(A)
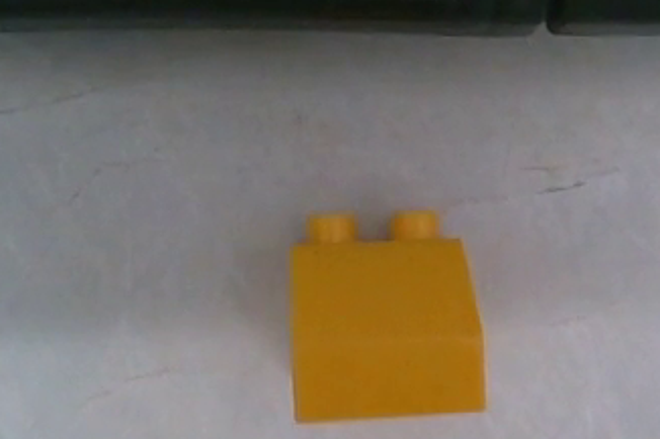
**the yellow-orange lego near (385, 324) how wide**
3.1 centimetres

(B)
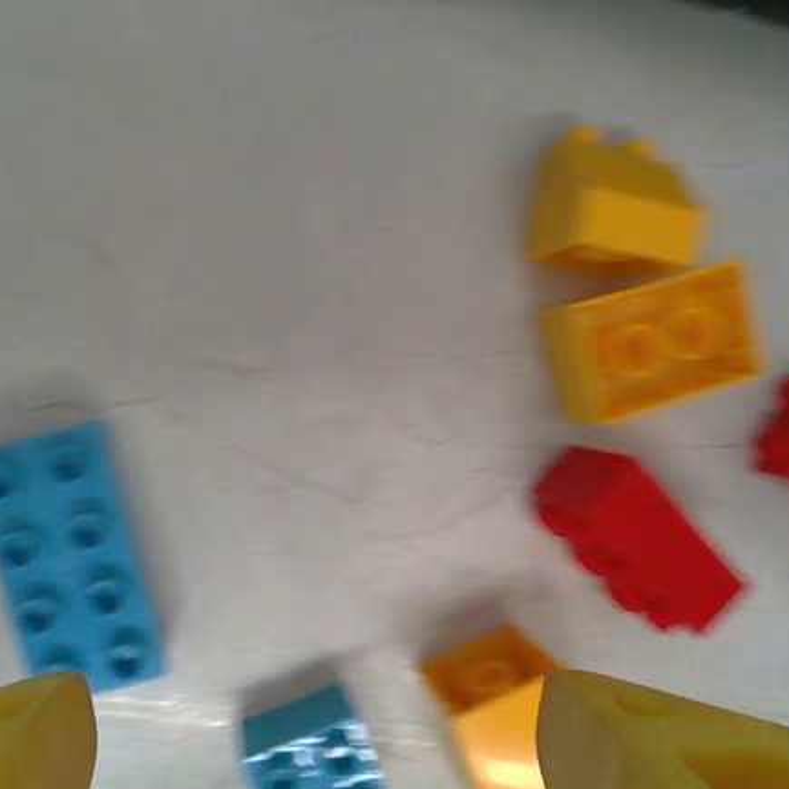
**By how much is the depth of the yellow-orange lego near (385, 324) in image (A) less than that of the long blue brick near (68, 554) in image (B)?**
3.5 centimetres

